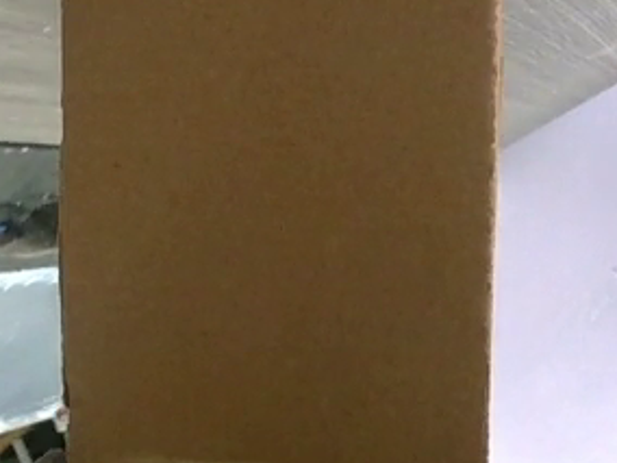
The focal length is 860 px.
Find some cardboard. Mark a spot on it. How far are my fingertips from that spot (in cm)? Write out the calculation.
Where the fingertips would meet: pixel (261, 461), depth ≈ 14.9 cm
Cardboard: pixel (281, 3), depth ≈ 10.6 cm
Ahead = object depth - fingertip depth = 10.6 - 14.9 = -4.3 cm
Right of the fingertips ≈ 0.3 cm
Down from the fingertips ≈ -6.2 cm
Total distance = √(ahead² + right² + down²) = √((-4.3)² + 0.3² + (-6.2)²) = 7.6 cm
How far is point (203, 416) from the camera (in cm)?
11.6
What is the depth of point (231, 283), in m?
0.113
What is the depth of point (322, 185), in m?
0.108
